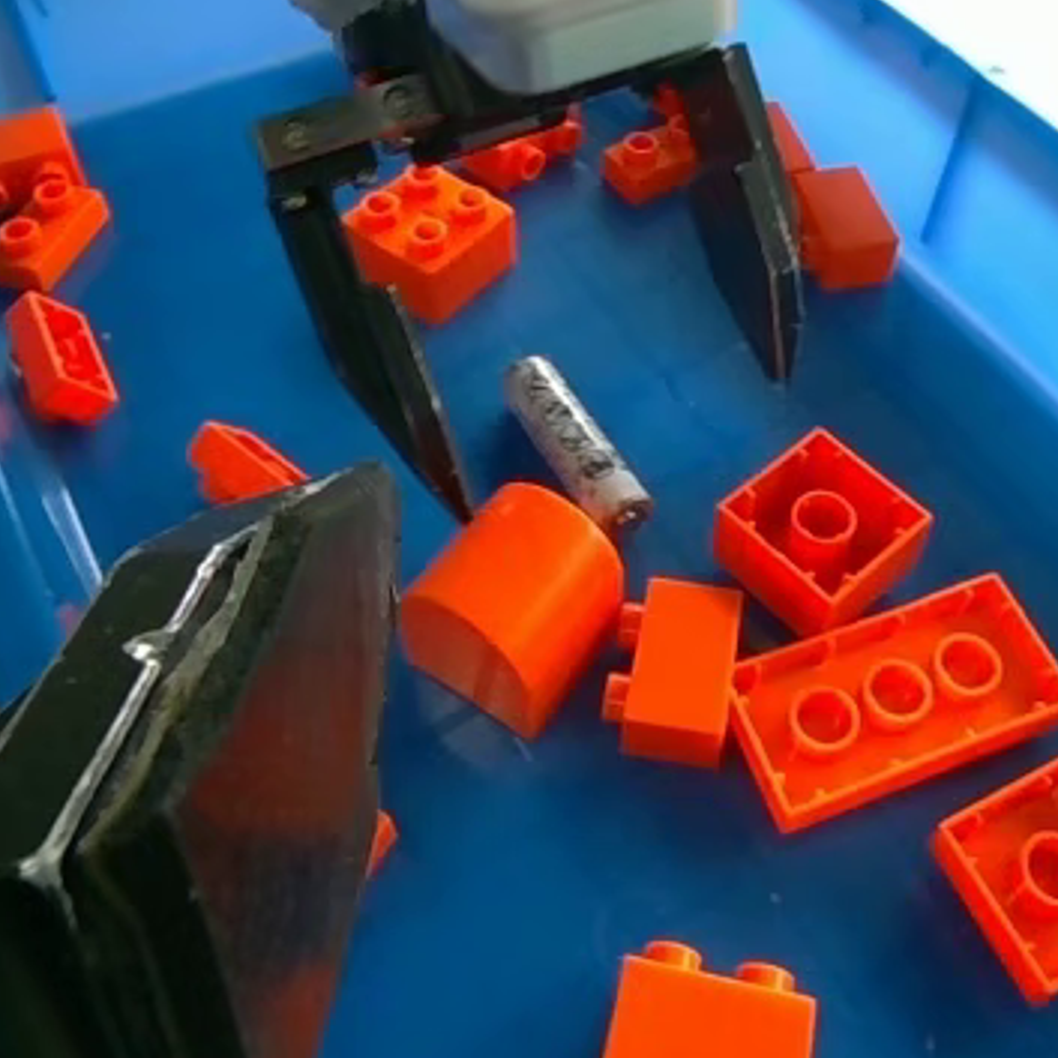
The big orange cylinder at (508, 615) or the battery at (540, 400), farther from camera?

The battery is more distant.

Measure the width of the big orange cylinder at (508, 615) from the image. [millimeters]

It measures about 32 mm.

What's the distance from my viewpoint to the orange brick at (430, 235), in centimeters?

Maybe 27.9 cm.

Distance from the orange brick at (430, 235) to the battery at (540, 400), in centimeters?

Approximately 5.3 cm.

